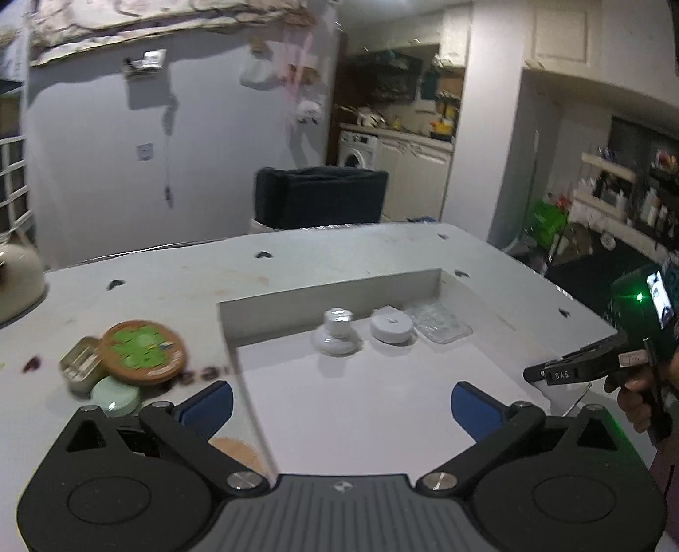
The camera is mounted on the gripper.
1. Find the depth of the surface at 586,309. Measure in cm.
From where the picture was taken, the surface at 586,309 is about 51.2 cm away.
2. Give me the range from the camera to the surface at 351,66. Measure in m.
The surface at 351,66 lies at roughly 2.900 m from the camera.
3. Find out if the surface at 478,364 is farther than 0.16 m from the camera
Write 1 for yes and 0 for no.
1
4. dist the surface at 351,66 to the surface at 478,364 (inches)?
In the real scene, the surface at 351,66 and the surface at 478,364 are separated by 133.8 in, point to point.
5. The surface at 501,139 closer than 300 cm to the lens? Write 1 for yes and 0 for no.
1
